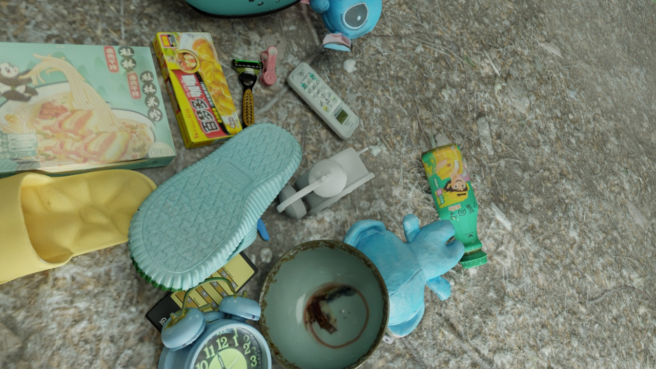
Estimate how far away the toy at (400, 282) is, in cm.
67.9
